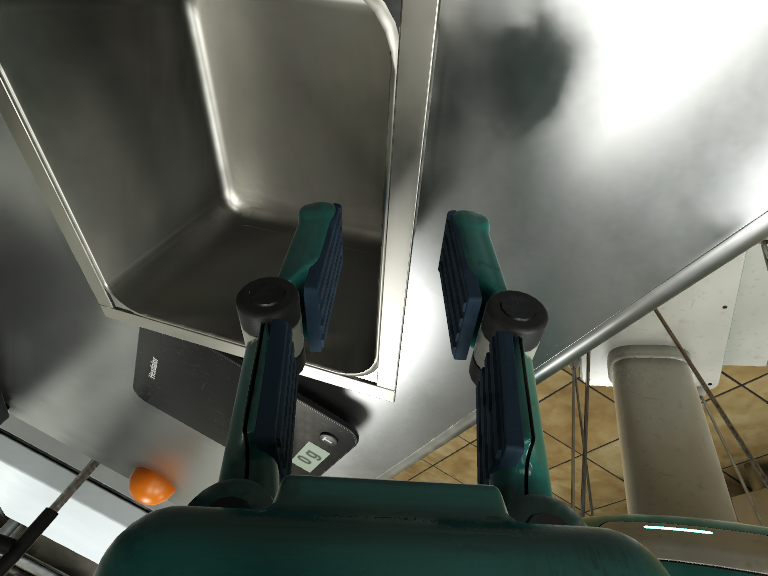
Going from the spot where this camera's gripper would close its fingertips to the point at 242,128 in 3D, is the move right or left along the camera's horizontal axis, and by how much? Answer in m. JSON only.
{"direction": "left", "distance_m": 0.081}

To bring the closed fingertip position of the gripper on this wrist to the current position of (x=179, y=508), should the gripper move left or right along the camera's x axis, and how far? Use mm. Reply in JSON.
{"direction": "left", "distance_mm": 29}

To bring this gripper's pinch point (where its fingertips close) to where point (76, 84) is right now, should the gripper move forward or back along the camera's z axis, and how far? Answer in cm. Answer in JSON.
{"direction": "forward", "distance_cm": 3.3}

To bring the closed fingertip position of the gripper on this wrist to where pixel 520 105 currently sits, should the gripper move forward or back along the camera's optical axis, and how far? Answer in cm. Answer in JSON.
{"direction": "forward", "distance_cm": 5.4}

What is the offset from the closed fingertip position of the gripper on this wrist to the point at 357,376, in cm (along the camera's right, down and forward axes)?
(-1.4, 4.8, 5.6)

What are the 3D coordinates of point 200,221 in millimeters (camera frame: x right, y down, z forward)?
(-109, -40, 253)

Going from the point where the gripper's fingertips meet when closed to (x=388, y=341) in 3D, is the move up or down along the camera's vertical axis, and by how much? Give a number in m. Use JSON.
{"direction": "down", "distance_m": 0.029}

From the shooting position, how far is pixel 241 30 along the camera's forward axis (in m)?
0.20

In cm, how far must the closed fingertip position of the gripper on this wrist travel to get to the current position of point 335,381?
8.4

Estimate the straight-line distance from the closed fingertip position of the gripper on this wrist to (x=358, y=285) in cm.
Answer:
9.7

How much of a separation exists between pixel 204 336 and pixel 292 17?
15.5cm

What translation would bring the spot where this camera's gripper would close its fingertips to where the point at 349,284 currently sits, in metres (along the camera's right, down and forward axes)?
(-0.021, 0.006, 0.096)

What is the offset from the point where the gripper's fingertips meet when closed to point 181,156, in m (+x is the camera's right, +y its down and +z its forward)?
(-0.111, -0.062, 0.092)

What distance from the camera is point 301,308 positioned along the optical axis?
117mm

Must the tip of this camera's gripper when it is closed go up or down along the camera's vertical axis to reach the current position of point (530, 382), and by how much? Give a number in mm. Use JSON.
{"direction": "down", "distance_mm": 29}

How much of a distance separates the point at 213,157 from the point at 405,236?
0.546 ft

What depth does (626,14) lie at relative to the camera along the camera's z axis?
0.16 metres

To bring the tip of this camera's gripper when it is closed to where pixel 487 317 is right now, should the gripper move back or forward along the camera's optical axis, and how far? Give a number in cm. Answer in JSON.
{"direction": "back", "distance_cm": 3.3}

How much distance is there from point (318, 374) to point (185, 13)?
183mm

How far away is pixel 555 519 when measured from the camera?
2.55 inches
